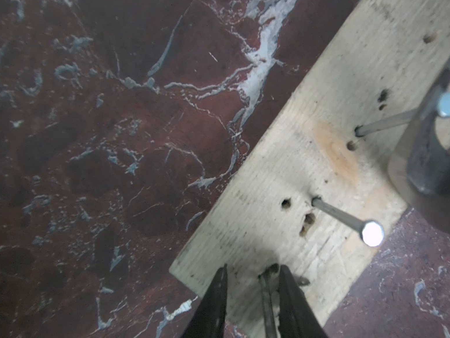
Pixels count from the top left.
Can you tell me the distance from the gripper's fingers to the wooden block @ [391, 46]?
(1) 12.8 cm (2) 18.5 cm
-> 1
